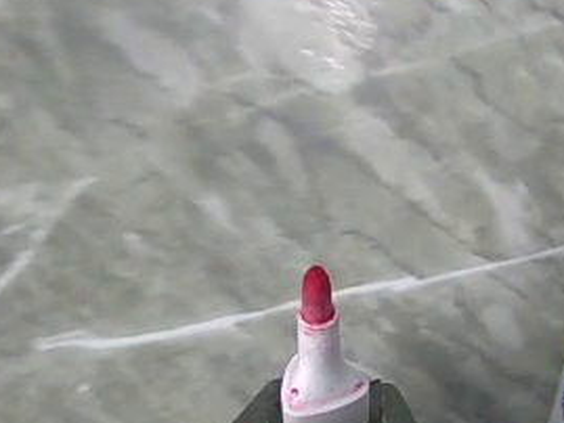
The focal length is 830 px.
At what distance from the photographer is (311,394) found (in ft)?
0.388

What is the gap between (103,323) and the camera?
7.72 inches

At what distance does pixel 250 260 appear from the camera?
17.6 cm

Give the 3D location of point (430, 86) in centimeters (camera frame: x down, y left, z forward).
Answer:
(-2.2, -2.7, 15.1)

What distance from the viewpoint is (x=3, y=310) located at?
208 mm

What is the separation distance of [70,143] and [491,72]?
0.306 feet

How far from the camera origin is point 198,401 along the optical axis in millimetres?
191

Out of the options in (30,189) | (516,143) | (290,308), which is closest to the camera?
(516,143)

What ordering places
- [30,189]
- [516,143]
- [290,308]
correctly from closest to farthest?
[516,143] < [290,308] < [30,189]

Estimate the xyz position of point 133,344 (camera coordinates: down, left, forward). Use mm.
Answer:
(31, 34, 195)

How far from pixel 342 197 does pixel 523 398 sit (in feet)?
0.176

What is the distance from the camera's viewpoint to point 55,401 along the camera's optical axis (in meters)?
0.209

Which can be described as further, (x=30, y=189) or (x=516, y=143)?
(x=30, y=189)

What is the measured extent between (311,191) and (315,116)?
15mm

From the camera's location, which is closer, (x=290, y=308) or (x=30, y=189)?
(x=290, y=308)

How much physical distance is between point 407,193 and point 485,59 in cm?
2.9

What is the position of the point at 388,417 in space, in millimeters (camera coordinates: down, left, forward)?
(31, -16, 120)

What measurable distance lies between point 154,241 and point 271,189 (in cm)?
3.2

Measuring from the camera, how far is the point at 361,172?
0.161 metres

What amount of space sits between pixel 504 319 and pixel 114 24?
0.098 meters

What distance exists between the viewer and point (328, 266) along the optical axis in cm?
16.8

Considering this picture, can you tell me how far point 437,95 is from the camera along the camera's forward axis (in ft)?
0.495

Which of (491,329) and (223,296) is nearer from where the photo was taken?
(491,329)
